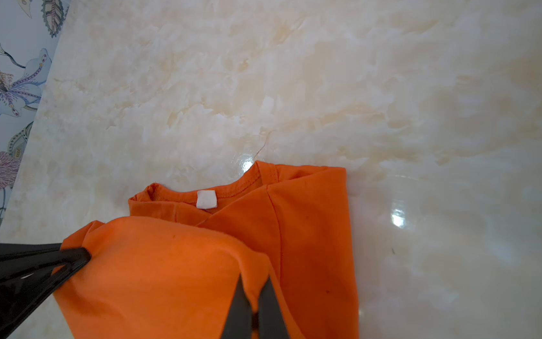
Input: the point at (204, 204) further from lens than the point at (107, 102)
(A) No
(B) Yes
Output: (A) No
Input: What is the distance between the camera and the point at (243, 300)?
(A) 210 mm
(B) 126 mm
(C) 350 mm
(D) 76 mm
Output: (D) 76 mm
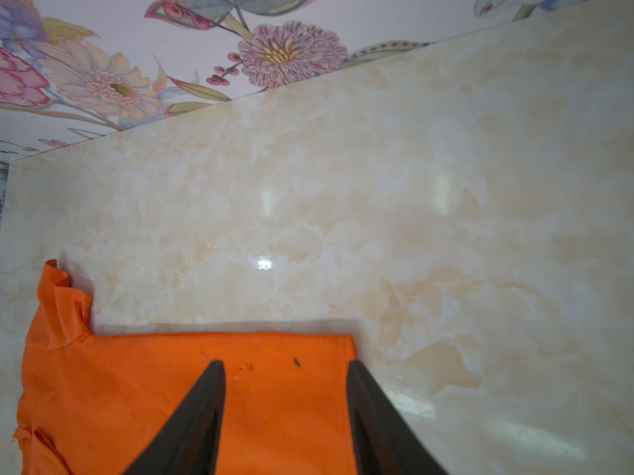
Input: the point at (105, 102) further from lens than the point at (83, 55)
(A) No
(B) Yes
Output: (B) Yes
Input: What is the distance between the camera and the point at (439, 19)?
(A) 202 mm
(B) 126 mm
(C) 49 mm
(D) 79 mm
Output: (A) 202 mm
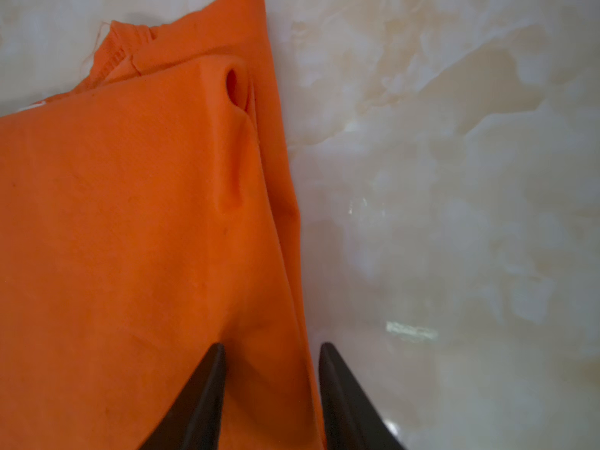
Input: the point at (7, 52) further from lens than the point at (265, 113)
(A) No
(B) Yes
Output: (B) Yes
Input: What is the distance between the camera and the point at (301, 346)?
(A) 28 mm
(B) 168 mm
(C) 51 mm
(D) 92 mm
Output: (D) 92 mm
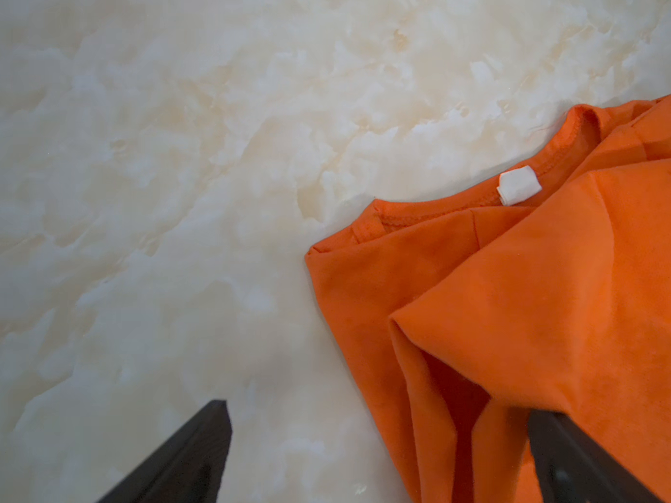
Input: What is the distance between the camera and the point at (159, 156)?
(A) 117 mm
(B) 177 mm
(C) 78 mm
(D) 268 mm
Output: (B) 177 mm
